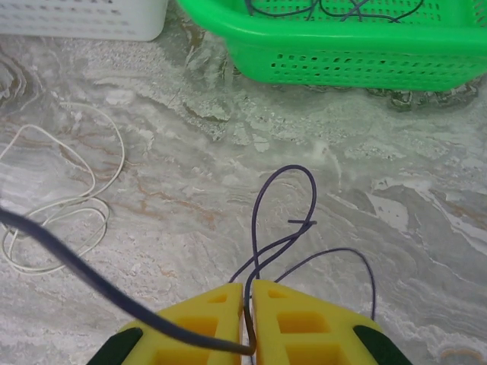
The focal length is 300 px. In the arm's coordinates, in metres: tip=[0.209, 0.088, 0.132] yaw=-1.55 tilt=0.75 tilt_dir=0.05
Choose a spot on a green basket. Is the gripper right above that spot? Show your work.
Green basket: pixel (435, 51)
Where the gripper would land: (251, 284)
Error right in the image ≈ 0.097 m
Error up in the image ≈ 0.113 m
Image right, in the arm's axes = (cos(yaw), sin(yaw)) = (cos(-1.55), sin(-1.55)) = (0.021, -1.000)
Image up, in the arm's axes = (-sin(yaw), cos(yaw)) = (1.000, 0.021)
Move = error right · image right + error up · image up = 0.097 · (0.021, -1.000) + 0.113 · (1.000, 0.021) = (0.115, -0.095) m
Goal = tip + move = (0.209, 0.088) + (0.115, -0.095) = (0.324, -0.007) m
Distance to move = √(0.115² + (-0.095)²) = 0.149 m
Lined up (within 0.02 m)? 0.149 ≥ 0.02, so no
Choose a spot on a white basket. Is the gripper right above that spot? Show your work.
White basket: pixel (100, 19)
Where the gripper would land: (251, 284)
Error right in the image ≈ -0.107 m
Error up in the image ≈ 0.189 m
Image right, in the arm's axes = (cos(yaw), sin(yaw)) = (cos(-1.55), sin(-1.55)) = (0.021, -1.000)
Image up, in the arm's axes = (-sin(yaw), cos(yaw)) = (1.000, 0.021)
Move = error right · image right + error up · image up = -0.107 · (0.021, -1.000) + 0.189 · (1.000, 0.021) = (0.187, 0.111) m
Goal = tip + move = (0.209, 0.088) + (0.187, 0.111) = (0.396, 0.199) m
Distance to move = √(0.187² + 0.111²) = 0.217 m
Lined up (within 0.02 m)? 0.217 ≥ 0.02, so no
